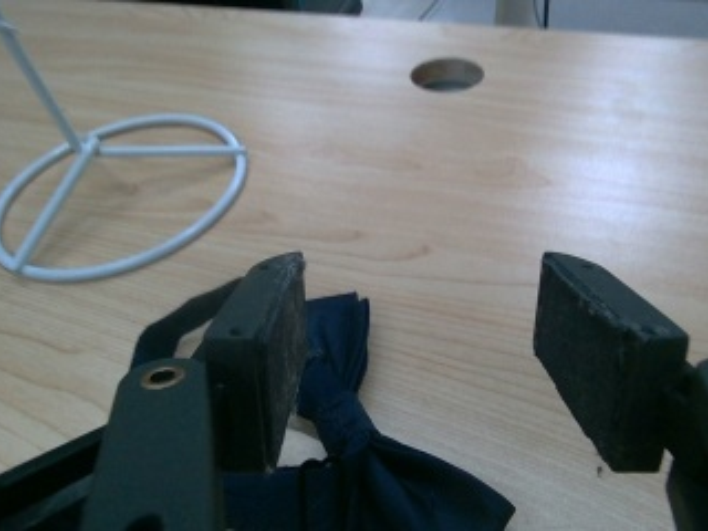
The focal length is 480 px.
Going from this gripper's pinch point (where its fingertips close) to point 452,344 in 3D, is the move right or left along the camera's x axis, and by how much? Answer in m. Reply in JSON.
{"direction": "right", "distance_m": 0.022}

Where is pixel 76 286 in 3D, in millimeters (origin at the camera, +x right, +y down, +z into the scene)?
(-126, 10, 226)

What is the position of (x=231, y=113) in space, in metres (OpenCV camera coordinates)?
(-0.078, -0.098, 0.314)

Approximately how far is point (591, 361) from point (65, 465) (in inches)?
3.23

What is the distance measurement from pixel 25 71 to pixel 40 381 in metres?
0.14

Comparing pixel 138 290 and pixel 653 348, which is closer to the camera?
pixel 653 348

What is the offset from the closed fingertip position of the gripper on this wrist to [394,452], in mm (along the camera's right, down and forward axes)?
(-4, 46, 28)

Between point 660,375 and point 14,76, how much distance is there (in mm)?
480

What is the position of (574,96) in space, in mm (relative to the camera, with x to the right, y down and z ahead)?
(135, -104, 285)

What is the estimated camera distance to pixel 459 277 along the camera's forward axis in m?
0.20

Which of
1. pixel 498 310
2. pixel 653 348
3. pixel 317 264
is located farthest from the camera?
pixel 317 264

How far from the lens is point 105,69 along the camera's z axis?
0.38 m

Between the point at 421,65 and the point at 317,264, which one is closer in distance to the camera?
the point at 317,264

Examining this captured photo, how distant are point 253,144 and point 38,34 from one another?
0.31m

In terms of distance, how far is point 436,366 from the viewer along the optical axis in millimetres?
176

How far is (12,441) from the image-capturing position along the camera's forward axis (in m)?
0.18

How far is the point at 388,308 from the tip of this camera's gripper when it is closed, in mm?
85

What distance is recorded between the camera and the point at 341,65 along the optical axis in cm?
34.3

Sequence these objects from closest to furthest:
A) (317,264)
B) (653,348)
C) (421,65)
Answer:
1. (653,348)
2. (317,264)
3. (421,65)

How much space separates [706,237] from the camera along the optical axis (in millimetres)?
200

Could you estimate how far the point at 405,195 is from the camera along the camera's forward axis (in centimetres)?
24.1

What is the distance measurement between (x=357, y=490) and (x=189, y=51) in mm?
365

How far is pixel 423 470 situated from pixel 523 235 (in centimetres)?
12.0

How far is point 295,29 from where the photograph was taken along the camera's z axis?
39.1 centimetres

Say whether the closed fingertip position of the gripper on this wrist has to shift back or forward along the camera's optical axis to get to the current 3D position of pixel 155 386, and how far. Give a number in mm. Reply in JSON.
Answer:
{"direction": "back", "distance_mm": 43}

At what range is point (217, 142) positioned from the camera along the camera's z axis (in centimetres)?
29.2

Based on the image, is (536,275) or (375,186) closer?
(536,275)
